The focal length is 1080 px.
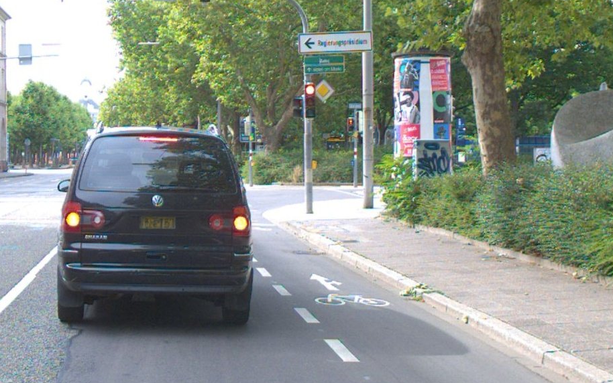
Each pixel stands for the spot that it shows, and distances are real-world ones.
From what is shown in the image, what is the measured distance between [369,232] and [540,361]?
11714 millimetres

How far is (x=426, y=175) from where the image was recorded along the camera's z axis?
2424 centimetres

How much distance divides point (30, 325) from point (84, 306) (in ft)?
1.98

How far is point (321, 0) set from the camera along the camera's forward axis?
46.2 m

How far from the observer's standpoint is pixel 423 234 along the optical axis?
18552mm

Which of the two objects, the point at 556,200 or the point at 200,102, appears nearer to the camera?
the point at 556,200

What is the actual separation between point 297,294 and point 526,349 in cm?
365

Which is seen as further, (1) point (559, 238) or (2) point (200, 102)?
(2) point (200, 102)

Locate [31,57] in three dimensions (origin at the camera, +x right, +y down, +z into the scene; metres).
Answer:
(-12.18, -5.69, 47.09)

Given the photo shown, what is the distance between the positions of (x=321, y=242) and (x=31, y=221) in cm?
734

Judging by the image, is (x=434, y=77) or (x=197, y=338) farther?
(x=434, y=77)

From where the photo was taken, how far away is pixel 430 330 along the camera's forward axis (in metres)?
9.85

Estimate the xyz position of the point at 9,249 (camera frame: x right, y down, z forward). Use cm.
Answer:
(-465, 88, 1663)

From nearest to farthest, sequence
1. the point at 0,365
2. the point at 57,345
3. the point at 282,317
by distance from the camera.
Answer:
the point at 0,365, the point at 57,345, the point at 282,317

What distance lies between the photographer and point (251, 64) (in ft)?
174

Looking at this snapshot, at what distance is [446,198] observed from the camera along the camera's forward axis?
1854 cm

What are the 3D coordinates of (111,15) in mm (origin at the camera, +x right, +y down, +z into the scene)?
(-12759, -10990, 69890)

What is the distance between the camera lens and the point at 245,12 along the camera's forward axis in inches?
2123

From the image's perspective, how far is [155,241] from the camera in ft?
29.3

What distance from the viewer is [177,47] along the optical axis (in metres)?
66.1

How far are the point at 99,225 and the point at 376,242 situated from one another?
31.4ft

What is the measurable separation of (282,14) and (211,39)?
604 centimetres

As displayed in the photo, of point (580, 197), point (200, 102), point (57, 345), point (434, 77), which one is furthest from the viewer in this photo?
point (200, 102)
